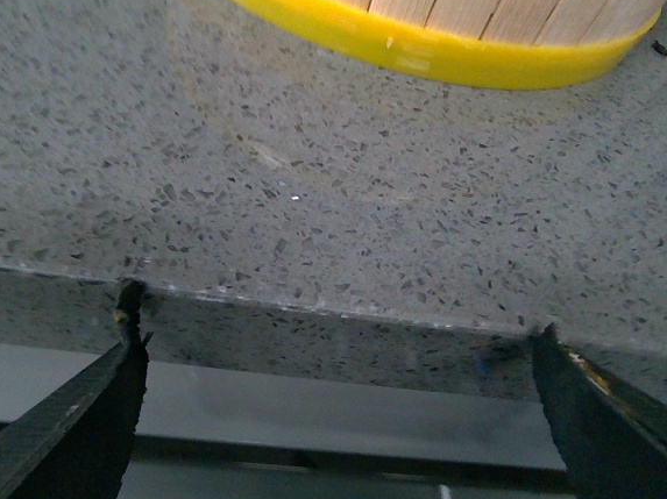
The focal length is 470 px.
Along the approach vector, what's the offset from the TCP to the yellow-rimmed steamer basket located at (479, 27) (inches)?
2.9 in from the fingertips.
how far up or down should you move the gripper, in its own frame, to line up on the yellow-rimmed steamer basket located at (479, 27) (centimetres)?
Move 5.9 cm up.
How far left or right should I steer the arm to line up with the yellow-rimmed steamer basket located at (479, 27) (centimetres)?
Should be 4.6 cm to the right.
